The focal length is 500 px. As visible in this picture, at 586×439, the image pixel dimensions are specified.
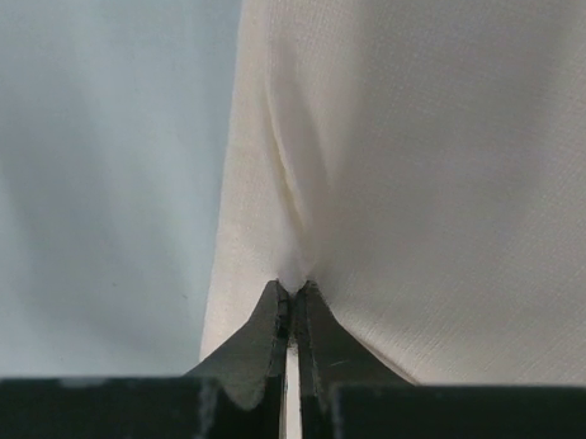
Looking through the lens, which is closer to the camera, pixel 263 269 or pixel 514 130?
pixel 514 130

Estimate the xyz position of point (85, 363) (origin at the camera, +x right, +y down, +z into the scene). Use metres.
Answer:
(-0.107, 0.075, 0.255)

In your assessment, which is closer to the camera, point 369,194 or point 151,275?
point 369,194

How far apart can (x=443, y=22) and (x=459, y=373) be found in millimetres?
92

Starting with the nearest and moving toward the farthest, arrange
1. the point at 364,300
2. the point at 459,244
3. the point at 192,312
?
the point at 459,244 < the point at 364,300 < the point at 192,312

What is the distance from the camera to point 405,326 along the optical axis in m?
0.137

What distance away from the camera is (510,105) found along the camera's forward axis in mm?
100

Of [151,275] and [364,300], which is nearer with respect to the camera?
[364,300]

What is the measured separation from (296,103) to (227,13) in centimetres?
2.8

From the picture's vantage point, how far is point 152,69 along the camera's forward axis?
143mm

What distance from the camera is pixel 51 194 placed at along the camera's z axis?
0.643 ft

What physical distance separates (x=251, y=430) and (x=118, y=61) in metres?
0.131

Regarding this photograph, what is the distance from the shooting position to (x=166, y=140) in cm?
15.3

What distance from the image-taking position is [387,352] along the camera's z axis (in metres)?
0.144

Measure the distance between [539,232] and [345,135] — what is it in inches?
1.95

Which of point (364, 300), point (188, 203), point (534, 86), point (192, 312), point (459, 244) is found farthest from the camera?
point (192, 312)

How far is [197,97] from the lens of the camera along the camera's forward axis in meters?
0.140

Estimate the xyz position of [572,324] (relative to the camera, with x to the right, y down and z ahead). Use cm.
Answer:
(6.7, 2.5, 11.6)

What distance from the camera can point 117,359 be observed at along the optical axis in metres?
0.236

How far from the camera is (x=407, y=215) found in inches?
4.79

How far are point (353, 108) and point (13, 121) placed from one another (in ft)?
0.451

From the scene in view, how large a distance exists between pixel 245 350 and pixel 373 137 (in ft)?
0.189

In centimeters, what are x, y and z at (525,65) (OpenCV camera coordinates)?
(4.5, -3.0, 9.6)
